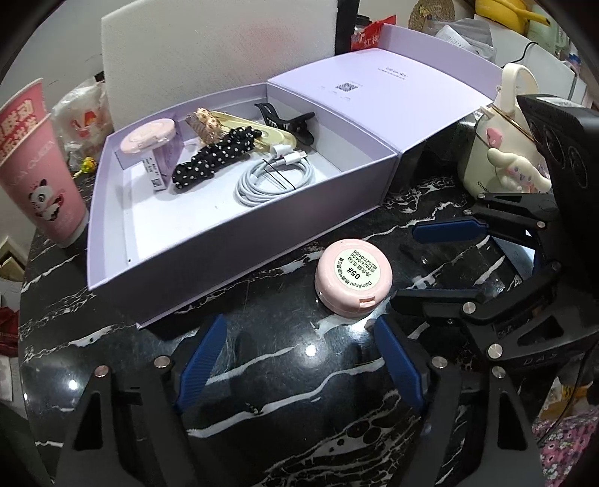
Is the polka-dot fabric scrunchie located at column 213, row 157 or the surface at column 271, row 85 the nearer one?
1) the polka-dot fabric scrunchie located at column 213, row 157
2) the surface at column 271, row 85
Answer: 1
depth from camera for the glossy black marble table located at column 262, row 375
1) 6.7 cm
2) 11.8 cm
Answer: 2
How far back from the lens is the surface at column 308, row 317?
1) 7.3 cm
2) 14.0 cm
Answer: 2
